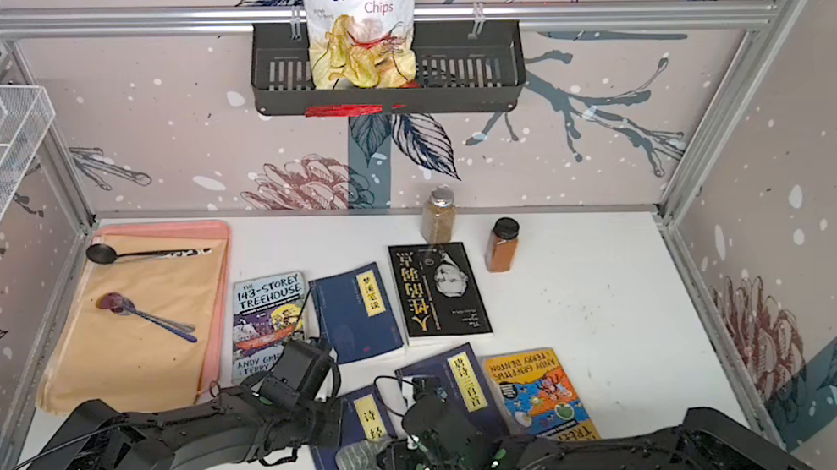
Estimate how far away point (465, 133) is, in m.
1.17
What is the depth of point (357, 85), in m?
0.88
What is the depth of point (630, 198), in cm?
126.4
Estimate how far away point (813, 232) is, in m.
0.90
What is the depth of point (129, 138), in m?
1.11
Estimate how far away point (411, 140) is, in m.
1.18
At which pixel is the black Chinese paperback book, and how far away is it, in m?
(439, 294), 1.087 m
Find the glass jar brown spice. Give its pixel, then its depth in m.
(440, 209), 1.119 m
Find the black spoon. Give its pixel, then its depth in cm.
(101, 253), 114.2 cm
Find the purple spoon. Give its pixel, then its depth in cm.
(114, 302), 108.2 cm
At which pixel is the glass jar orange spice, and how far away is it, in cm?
(502, 244), 108.1 cm
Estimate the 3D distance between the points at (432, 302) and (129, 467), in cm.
68.1
